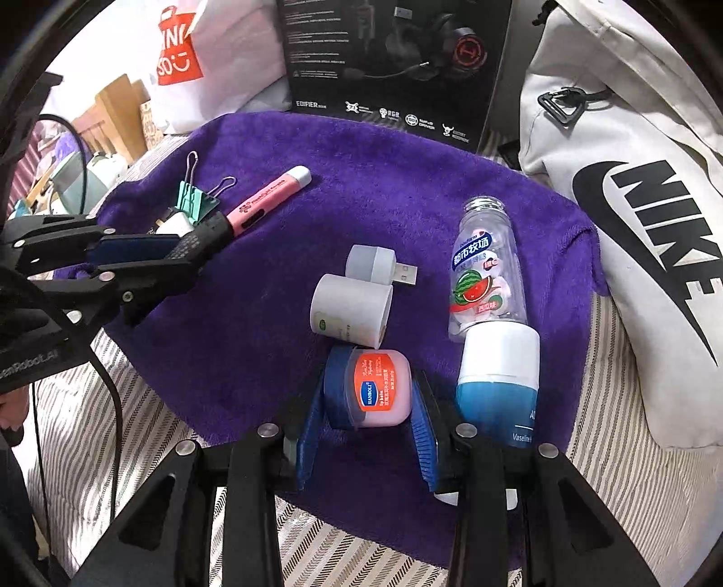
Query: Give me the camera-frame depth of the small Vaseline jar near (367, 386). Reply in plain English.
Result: 10 centimetres from the camera.
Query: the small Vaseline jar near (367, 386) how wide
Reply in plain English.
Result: Around 3 centimetres across.
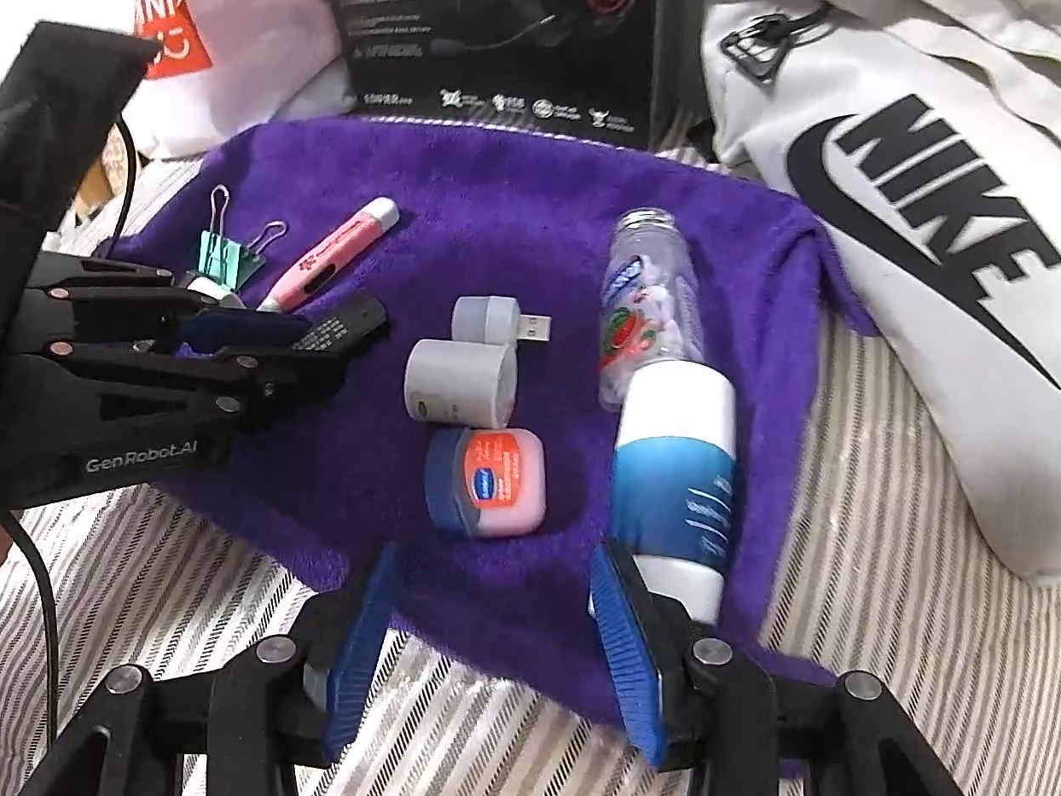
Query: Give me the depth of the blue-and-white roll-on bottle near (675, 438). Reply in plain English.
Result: 14 centimetres from the camera.
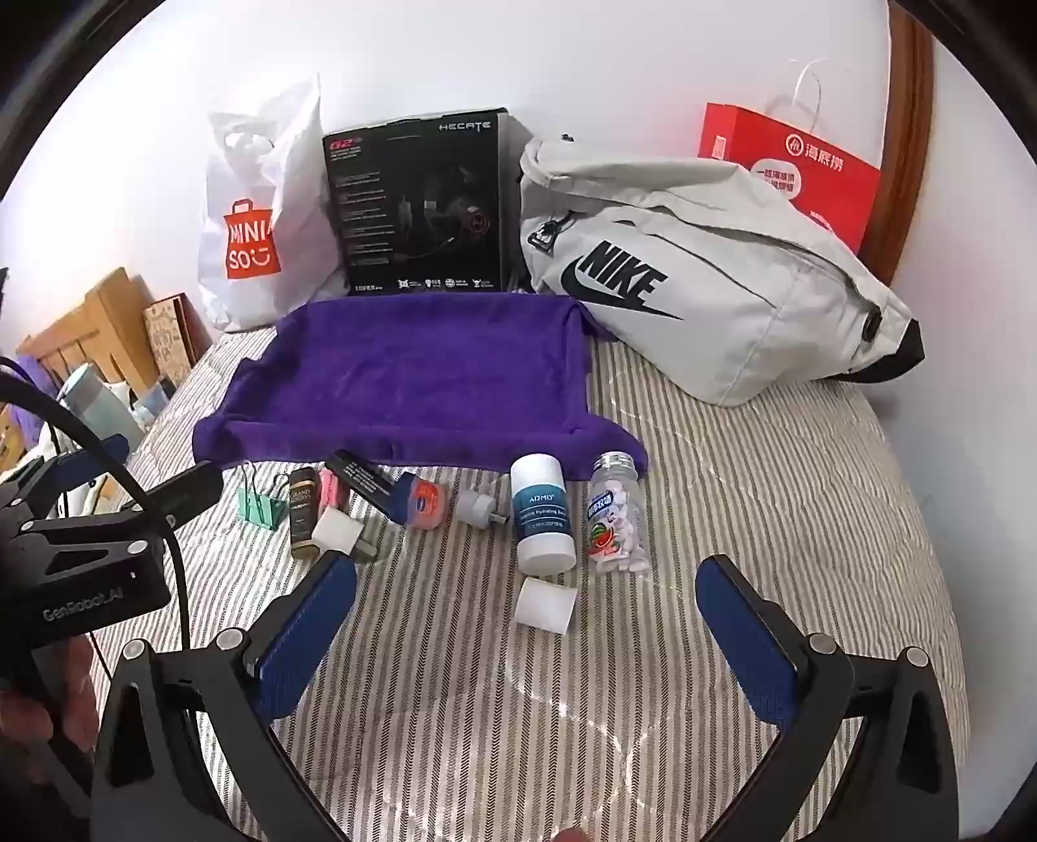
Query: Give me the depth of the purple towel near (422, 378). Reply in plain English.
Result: 37 centimetres from the camera.
